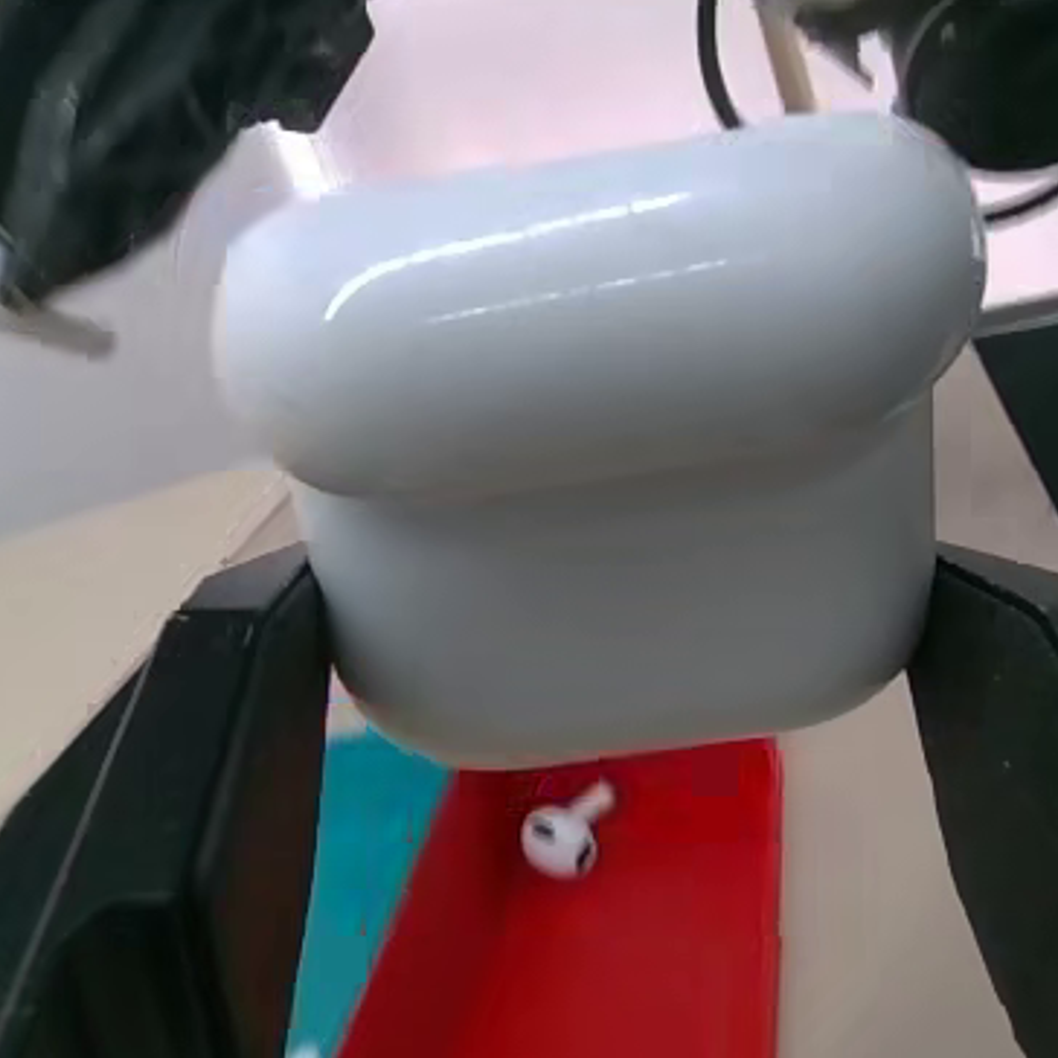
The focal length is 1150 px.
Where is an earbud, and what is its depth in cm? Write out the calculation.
Location: (559, 844)
Opposite edges: (562, 807), (589, 871)
Span in the image = √((589 − 562)² + (871 − 807)²) = 69 px
Actual span ≈ 1.6 cm
Distance = focal length × actual span ÷ span in the image = 1150 × 1.6 ÷ 69 = 26.7 cm
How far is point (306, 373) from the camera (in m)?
0.07
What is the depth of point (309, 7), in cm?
16.8
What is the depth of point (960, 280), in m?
0.07
